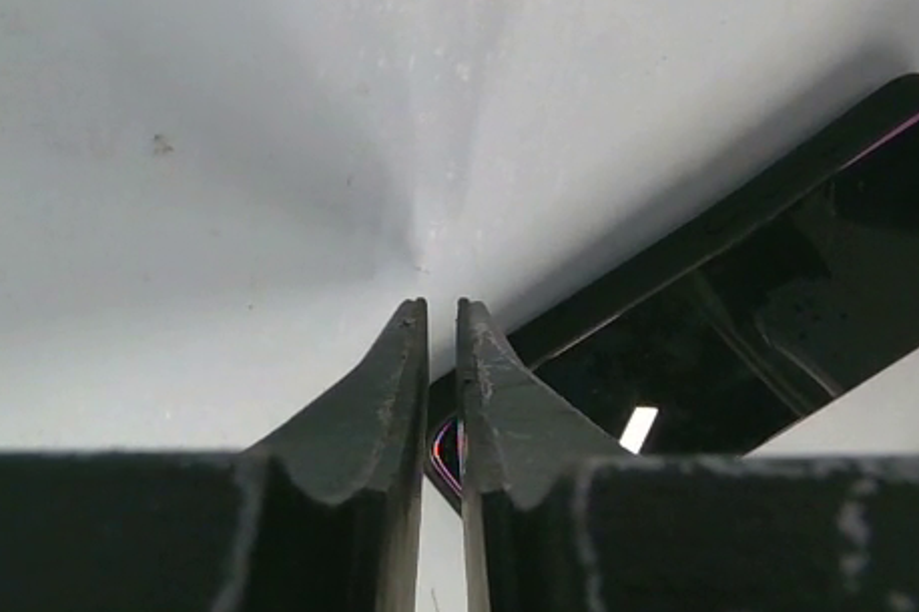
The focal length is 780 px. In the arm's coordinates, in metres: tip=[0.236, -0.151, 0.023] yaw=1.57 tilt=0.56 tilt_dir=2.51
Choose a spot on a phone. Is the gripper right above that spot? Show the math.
Phone: at (851, 251)
Going straight down, the gripper lands at: (414, 281)
Offset right in the picture: about 0.107 m
Offset up in the picture: about -0.008 m (measured parallel to the ground, though from here the point appears above the landing spot)
Picture right, in the arm's axes = (cos(yaw), sin(yaw)) = (cos(1.57), sin(1.57)) = (0.001, 1.000)
Picture up, in the arm's axes = (-sin(yaw), cos(yaw)) = (-1.000, 0.001)
Move = offset right * picture right + offset up * picture up = 0.107 * (0.001, 1.000) + (-0.008) * (-1.000, 0.001) = (0.008, 0.107) m
Goal = tip + move = (0.236, -0.151) + (0.008, 0.107) = (0.244, -0.044) m
Distance to move = sqrt(0.008^2 + 0.107^2) = 0.107 m
Lined up (within 0.02 m)? 0.107 >= 0.02, so no
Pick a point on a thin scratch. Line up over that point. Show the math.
Thin scratch: at (432, 588)
Going straight down, the gripper lands at: (414, 281)
Offset right in the picture: about 0.003 m
Offset up in the picture: about -0.094 m
Picture right, in the arm's axes = (cos(yaw), sin(yaw)) = (cos(1.57), sin(1.57)) = (0.001, 1.000)
Picture up, in the arm's axes = (-sin(yaw), cos(yaw)) = (-1.000, 0.001)
Move = offset right * picture right + offset up * picture up = 0.003 * (0.001, 1.000) + (-0.094) * (-1.000, 0.001) = (0.094, 0.003) m
Goal = tip + move = (0.236, -0.151) + (0.094, 0.003) = (0.330, -0.148) m
Distance to move = sqrt(0.094^2 + 0.003^2) = 0.094 m
Already lined up (within 0.02 m)? 0.094 >= 0.02, so no
